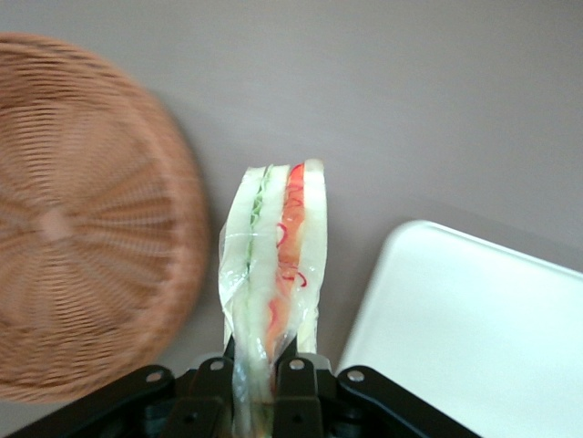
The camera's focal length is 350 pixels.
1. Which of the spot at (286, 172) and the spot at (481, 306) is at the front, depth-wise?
The spot at (286, 172)
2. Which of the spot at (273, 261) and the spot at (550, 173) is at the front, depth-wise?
The spot at (273, 261)
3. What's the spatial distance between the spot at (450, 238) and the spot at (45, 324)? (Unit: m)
~0.384 m
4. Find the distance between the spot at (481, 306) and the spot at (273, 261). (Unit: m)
~0.267 m
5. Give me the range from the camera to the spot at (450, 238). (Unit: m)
~0.321 m
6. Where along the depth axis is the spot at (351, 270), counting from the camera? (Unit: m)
~0.329 m
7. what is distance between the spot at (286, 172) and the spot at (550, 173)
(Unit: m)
~0.269 m
